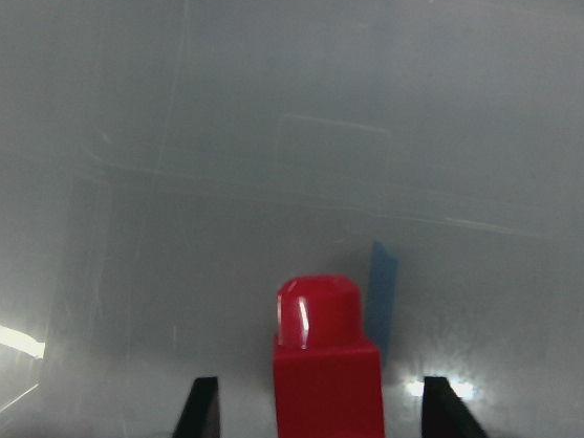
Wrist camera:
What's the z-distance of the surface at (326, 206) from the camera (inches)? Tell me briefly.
The estimated depth of the surface at (326, 206) from the camera is 6.9 in.

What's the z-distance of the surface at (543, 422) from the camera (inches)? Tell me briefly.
The estimated depth of the surface at (543, 422) from the camera is 7.0 in.

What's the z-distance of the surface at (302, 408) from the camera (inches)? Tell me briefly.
The estimated depth of the surface at (302, 408) from the camera is 5.5 in.

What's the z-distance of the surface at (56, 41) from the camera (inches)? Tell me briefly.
The estimated depth of the surface at (56, 41) from the camera is 6.7 in.

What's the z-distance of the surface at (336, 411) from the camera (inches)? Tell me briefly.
The estimated depth of the surface at (336, 411) from the camera is 5.5 in.

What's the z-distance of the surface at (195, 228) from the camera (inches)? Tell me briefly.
The estimated depth of the surface at (195, 228) from the camera is 6.8 in.

